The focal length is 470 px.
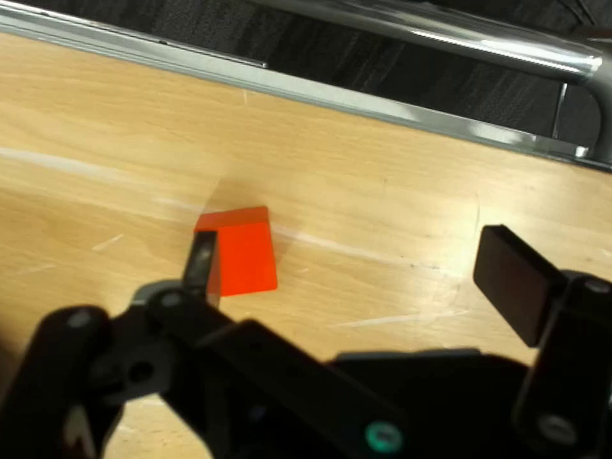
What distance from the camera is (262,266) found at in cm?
23.6

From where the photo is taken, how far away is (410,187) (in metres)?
0.26

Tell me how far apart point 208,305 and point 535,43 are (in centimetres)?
26.2

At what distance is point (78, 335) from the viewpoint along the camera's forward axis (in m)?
0.09

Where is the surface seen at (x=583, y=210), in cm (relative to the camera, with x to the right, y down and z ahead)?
(15.4, -1.0, 26.6)

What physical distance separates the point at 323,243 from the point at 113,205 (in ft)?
0.39

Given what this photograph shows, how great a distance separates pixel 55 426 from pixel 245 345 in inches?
1.29

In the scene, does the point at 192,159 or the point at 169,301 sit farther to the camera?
the point at 192,159

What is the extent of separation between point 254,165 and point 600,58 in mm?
213

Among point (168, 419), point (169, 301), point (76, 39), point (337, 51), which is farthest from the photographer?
point (337, 51)

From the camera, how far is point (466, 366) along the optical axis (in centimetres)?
9.0

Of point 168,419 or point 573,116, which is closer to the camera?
point 168,419

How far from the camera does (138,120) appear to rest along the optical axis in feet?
0.81

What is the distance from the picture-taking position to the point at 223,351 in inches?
3.33

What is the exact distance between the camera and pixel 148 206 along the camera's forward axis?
10.16 inches

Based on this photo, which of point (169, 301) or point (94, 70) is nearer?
point (169, 301)

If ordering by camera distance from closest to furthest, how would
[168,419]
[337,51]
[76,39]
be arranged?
1. [76,39]
2. [168,419]
3. [337,51]

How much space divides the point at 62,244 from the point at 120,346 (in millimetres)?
192

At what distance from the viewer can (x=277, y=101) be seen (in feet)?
0.81

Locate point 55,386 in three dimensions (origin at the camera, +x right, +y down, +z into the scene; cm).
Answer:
(-4.4, 2.8, 8.0)

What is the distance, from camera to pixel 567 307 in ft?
0.33

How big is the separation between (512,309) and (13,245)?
0.26 meters

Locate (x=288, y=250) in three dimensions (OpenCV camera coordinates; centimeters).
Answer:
(-1.0, 1.2, 26.6)
